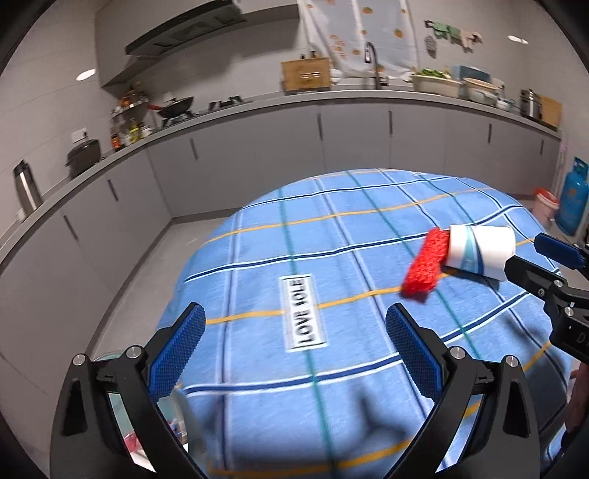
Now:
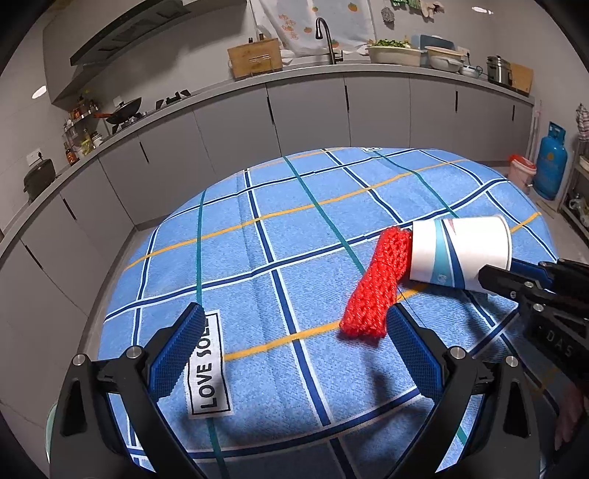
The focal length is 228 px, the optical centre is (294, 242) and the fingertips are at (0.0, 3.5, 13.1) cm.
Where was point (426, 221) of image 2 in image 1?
[459, 225]
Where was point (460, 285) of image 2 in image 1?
[480, 272]
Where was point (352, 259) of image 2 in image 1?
[407, 249]
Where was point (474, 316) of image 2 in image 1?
[489, 294]
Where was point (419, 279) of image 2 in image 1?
[452, 265]
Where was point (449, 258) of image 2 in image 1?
[475, 253]
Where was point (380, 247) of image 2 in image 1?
[427, 239]
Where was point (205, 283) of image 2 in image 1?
[296, 255]
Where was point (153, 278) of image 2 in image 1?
[244, 248]
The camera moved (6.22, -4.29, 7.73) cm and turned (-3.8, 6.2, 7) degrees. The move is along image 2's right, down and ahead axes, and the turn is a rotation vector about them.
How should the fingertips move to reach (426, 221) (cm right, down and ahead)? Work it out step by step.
Same point in image 1: (459, 225)
Lens distortion: too large to triangulate
Depth by eye ≈ 16.6 cm
Right of the camera ≈ 11.0 cm
Down from the camera ≈ -1.7 cm
From the fingertips = (right, down, depth) - fingertips = (11.0, -1.7, 16.6) - (0.0, 3.5, 13.1) = (11.0, -5.2, 3.5) cm
If I closed now, would that point be between the fingertips? no
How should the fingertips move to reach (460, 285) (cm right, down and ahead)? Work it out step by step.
Same point in image 1: (480, 272)
Lens distortion: too large to triangulate
Depth by eye ≈ 14.7 cm
Right of the camera ≈ 13.5 cm
Down from the camera ≈ 3.5 cm
From the fingertips = (right, down, depth) - fingertips = (13.5, 3.5, 14.7) - (0.0, 3.5, 13.1) = (13.5, 0.0, 1.6) cm
If I closed now, would that point be between the fingertips? no
